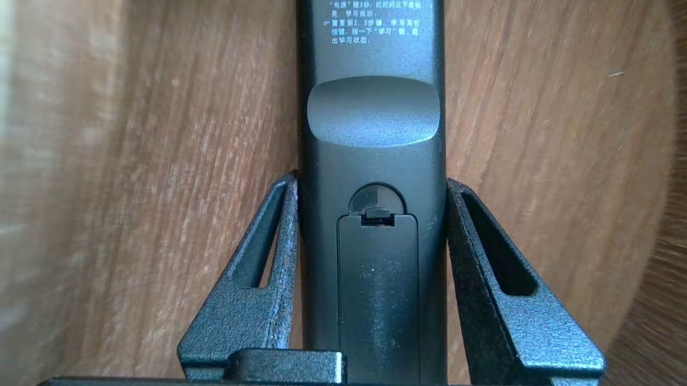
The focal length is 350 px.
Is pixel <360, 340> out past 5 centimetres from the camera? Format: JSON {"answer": true}
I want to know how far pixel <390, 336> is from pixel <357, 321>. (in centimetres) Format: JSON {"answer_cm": 0.9}
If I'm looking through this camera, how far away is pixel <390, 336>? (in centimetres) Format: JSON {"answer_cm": 9.0}
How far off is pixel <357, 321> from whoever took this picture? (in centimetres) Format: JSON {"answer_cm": 9.0}
